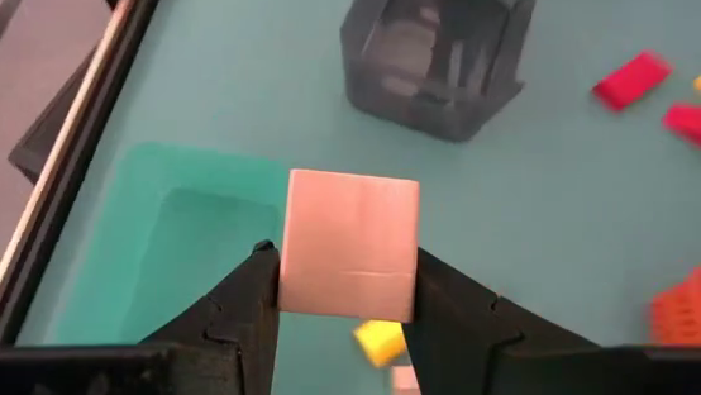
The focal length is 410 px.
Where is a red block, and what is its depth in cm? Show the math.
Position in the image: (637, 77)
Opposite edges: (623, 66), (643, 94)
Apparent size = sqrt((643 - 623)**2 + (94 - 66)**2) = 34 px
True size ~ 3.0 cm
Distance = focal length * true size / apparent size = 410 * 3.0 / 34 = 36.2 cm
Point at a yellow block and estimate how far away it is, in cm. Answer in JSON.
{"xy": [378, 336], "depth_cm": 28.1}
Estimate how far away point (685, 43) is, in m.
0.385
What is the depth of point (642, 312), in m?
0.304
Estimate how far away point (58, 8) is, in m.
1.564
